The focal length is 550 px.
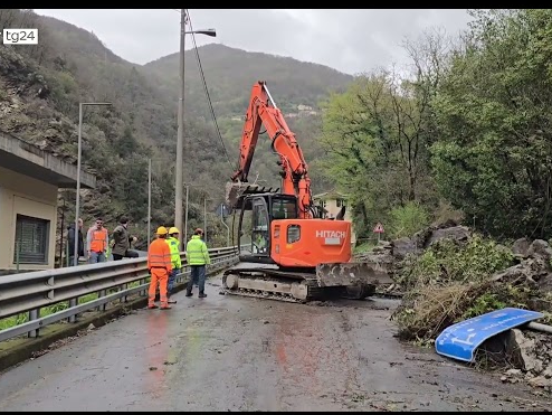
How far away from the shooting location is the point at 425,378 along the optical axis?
20.1 feet

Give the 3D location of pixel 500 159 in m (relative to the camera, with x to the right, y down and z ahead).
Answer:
(8.78, -1.88, 21.67)

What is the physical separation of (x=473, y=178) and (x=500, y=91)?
525 centimetres

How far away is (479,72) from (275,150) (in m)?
9.41

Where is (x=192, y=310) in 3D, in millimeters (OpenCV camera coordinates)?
(-1717, 2122, 11388)

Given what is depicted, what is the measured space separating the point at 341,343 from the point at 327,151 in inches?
1323

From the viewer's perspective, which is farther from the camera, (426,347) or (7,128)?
(7,128)

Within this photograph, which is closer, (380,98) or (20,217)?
(20,217)

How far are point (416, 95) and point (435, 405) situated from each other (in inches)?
1342

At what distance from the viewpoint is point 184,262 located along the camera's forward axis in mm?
17695

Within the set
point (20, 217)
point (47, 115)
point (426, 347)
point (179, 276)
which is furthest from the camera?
point (47, 115)

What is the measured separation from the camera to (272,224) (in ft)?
46.7

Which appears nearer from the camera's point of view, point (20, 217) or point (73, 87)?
point (20, 217)

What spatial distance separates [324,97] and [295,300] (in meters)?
32.4

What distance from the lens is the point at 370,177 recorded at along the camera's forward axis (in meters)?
37.4

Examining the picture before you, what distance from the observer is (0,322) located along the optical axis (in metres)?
9.69

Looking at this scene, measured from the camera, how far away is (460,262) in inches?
474

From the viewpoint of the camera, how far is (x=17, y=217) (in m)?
20.5

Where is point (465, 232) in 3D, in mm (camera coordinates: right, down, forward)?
(6312, 820, 18402)

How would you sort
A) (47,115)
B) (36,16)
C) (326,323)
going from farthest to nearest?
(36,16), (47,115), (326,323)

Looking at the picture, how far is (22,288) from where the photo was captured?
686 cm

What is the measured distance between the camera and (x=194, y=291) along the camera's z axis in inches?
616

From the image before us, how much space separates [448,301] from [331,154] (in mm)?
32670
